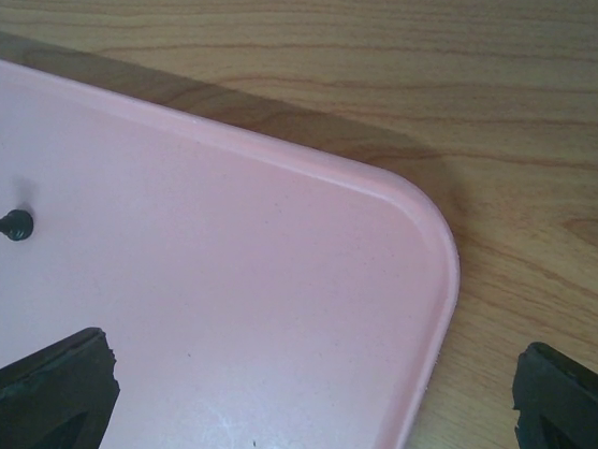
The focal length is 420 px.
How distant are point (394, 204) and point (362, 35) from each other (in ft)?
0.205

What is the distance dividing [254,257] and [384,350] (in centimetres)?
6.0

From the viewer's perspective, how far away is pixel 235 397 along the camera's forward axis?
0.566 ft

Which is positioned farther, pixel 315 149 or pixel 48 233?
pixel 48 233

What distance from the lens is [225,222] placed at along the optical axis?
0.172 meters

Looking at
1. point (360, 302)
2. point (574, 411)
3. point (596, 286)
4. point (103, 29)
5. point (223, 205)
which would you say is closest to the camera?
point (574, 411)

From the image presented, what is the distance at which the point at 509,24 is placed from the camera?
0.130 meters

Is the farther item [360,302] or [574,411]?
[360,302]

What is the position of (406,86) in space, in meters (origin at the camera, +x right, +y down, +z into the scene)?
(0.037, -0.048, 0.144)

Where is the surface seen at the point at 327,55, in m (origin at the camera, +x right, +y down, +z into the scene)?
(0.011, -0.063, 0.154)

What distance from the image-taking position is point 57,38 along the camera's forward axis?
20.9 centimetres

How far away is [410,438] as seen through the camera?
0.147 meters

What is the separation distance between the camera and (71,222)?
0.673ft

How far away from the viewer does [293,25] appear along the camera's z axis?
0.523ft

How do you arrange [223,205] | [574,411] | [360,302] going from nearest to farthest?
1. [574,411]
2. [360,302]
3. [223,205]

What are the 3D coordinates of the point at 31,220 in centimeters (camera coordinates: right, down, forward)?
(-13.4, -0.2, 21.4)

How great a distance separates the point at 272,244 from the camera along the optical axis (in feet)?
0.538

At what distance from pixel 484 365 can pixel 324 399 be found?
5.8cm

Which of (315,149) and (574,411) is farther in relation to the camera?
(315,149)

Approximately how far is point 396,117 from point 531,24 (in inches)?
1.99

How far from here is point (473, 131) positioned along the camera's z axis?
136 mm

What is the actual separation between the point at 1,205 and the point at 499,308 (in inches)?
9.51

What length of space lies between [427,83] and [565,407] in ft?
0.346
